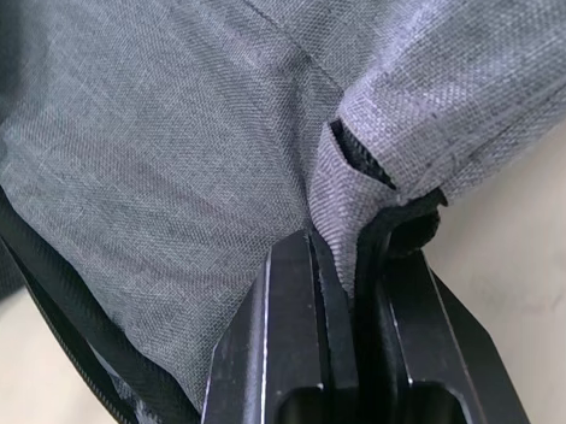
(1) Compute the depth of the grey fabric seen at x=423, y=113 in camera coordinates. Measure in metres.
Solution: 0.060m
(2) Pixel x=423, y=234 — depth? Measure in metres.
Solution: 0.070m
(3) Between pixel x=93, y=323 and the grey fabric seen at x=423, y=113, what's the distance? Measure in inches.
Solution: 3.4in
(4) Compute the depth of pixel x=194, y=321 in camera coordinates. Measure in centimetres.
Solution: 10.0cm
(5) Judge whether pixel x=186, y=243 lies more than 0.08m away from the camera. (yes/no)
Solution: Yes
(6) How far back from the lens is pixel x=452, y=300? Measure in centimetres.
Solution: 6.5cm
